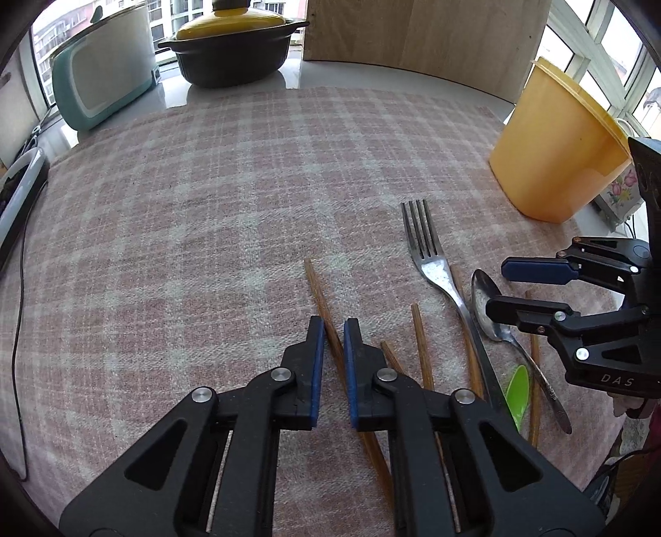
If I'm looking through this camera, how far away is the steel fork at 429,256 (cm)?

15.7

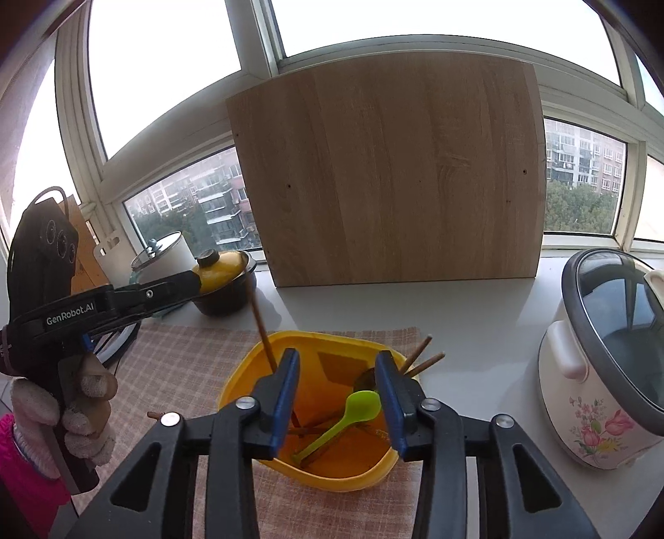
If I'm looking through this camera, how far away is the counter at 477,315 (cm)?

37.2

